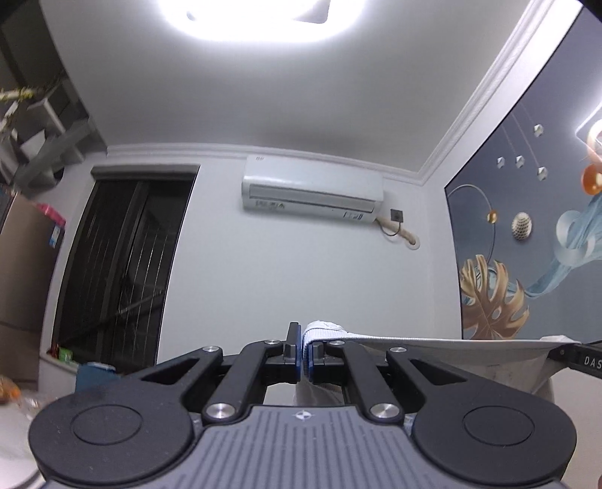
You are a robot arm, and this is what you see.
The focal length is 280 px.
Determine whether the surface at (366, 375) is positioned farther from the camera than the dark doorway at (120, 263). -> no
If you measured from the camera, how much farther would the surface at (419, 190) be than the air conditioner at (312, 193)? Measure in m. Reply in plain English. -> Around 0.33 m, I think.
camera to the surface at (284, 24) distance pls
Measure in m. Reply in plain English. -> Roughly 0.88 m from the viewpoint.
The dark doorway at (120, 263) to the air conditioner at (312, 193), how far? Measure in m. Reply in plain English. -> I get 1.31 m.
Estimate the distance between the camera and the surface at (192, 227). Measure in m. Reply in plain English. -> It's about 1.57 m away.
